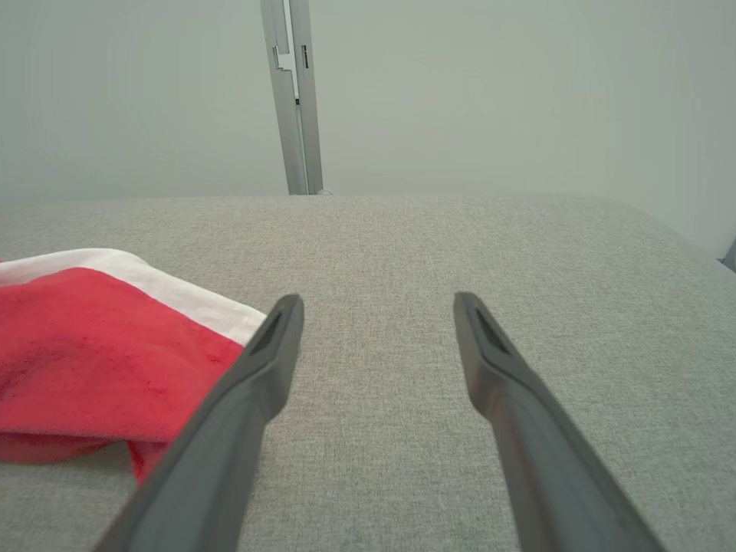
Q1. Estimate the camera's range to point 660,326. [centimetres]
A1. around 25.9 centimetres

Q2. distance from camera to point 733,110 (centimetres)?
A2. around 59.8 centimetres

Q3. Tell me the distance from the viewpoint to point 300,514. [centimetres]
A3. around 16.5 centimetres

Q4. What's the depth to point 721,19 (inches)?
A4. around 20.8 inches

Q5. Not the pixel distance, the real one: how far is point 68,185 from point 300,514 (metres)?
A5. around 0.750 metres

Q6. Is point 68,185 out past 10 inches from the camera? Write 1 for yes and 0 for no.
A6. 1

